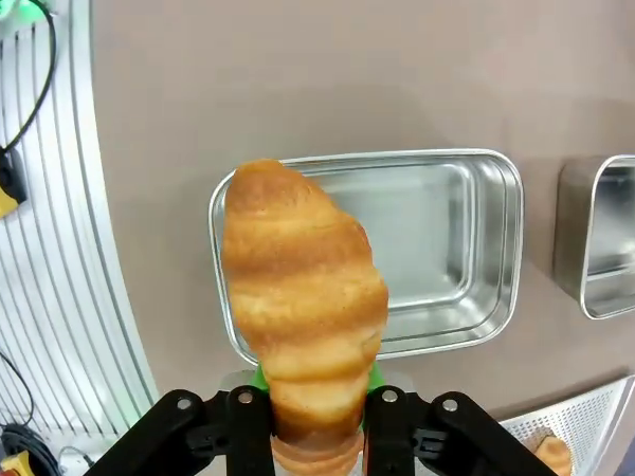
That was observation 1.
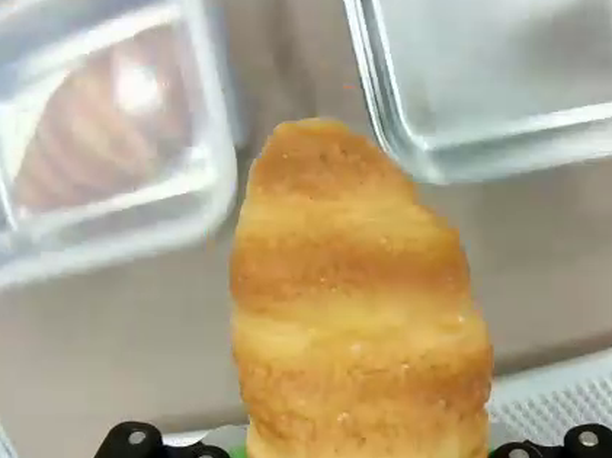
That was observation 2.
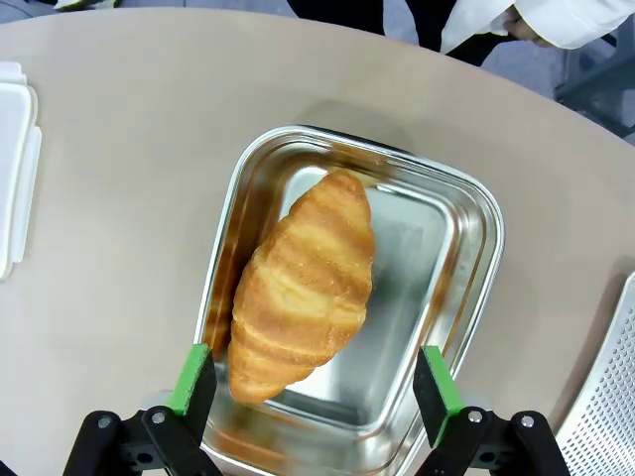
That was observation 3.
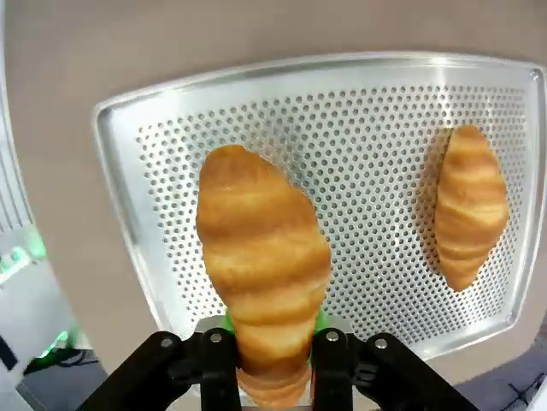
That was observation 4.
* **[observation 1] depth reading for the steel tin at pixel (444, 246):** 10.7 inches
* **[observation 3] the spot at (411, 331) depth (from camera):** 8.2 inches
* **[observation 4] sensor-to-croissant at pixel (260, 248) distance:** 3.8 inches
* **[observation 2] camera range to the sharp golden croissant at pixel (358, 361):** 3.3 inches
